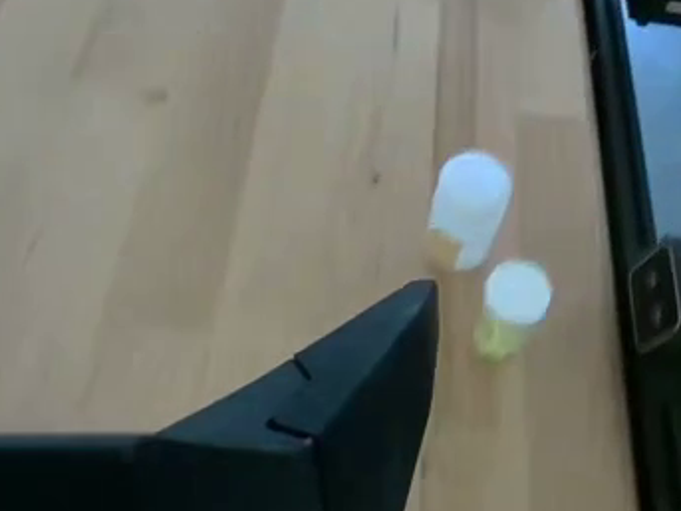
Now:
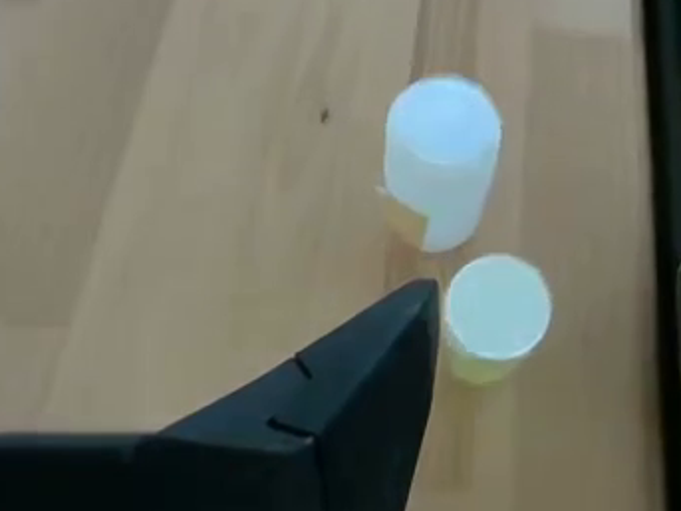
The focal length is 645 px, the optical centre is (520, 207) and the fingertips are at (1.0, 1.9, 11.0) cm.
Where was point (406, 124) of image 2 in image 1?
[449, 181]
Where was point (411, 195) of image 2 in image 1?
[453, 228]
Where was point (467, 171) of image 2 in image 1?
[489, 211]
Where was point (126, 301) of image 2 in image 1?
[249, 310]
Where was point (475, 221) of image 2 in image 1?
[488, 249]
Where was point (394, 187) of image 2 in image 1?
[441, 223]
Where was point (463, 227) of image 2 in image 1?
[482, 253]
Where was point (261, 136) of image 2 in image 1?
[332, 195]
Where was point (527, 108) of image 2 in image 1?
[518, 171]
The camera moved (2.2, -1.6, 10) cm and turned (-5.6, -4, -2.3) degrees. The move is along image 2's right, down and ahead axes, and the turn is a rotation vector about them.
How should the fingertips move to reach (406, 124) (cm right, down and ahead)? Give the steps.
In image 1: (449, 181)
Lens distortion: small
Corrected for the turn = (449, 181) rotated by (5.6, 4, 2.3) degrees = (496, 116)
Shift in x = 496 − 406 = 90 px
Pixels from centre = 496 − 520 = -24 px
Depth = (focal length × move right − pixels from centre × move ahead) ÷ shift = (645 × 2.2 − (-24) × 10) ÷ 90 = (1419 − (-240)) ÷ 90 = 1659 ÷ 90 = 18.4 cm
Right of the camera = (x − centre x) × depth ÷ focal length = (406 − 520) × 18.4 ÷ 645 = -3.3 cm
Down from the camera = (y − centre y) × depth ÷ focal length = (124 − 207) × 18.4 ÷ 645 = -2.4 cm
Offset = (right, down, depth) − fingertips = (-3.3, -2.4, 18.4) − (1.0, 1.9, 11.0) = (-4.3, -4.3, 7.4) cm
Is that point where the fingertips would close? no
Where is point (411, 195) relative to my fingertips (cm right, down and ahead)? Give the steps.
In image 1: (453, 228)
Lens distortion: small
Corrected for the turn = (453, 228) rotated by (5.6, 4, 2.3) degrees = (499, 163)
Shift in x = 499 − 411 = 88 px
Pixels from centre = 499 − 520 = -21 px
Depth = (focal length × move right − pixels from centre × move ahead) ÷ shift = (645 × 2.2 − (-21) × 10) ÷ 88 = (1419 − (-210)) ÷ 88 = 1629 ÷ 88 = 18.5 cm
Right of the camera = (x − centre x) × depth ÷ focal length = (411 − 520) × 18.5 ÷ 645 = -3.1 cm
Down from the camera = (y − centre y) × depth ÷ focal length = (195 − 207) × 18.5 ÷ 645 = -0.3 cm
Offset = (right, down, depth) − fingertips = (-3.1, -0.3, 18.5) − (1.0, 1.9, 11.0) = (-4.1, -2.2, 7.5) cm
Is that point where the fingertips would close? no
